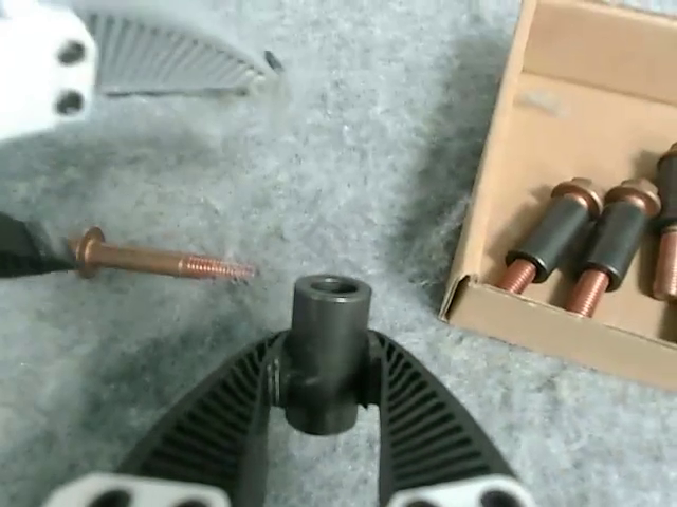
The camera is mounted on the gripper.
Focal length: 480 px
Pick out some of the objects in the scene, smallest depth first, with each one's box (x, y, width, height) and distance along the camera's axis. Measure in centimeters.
- copper bolt: [565, 269, 44, 48]; 16.9 cm
- copper bolt: [495, 259, 42, 35]; 17.1 cm
- copper bolt: [69, 227, 186, 52]; 17.7 cm
- bolt with black sleeve: [495, 177, 108, 117]; 18.3 cm
- bolt with black sleeve: [564, 179, 97, 138]; 18.4 cm
- copper bolt: [551, 177, 53, 42]; 18.5 cm
- copper bolt: [604, 177, 57, 42]; 18.6 cm
- cardboard box: [440, 0, 237, 390]; 23.7 cm

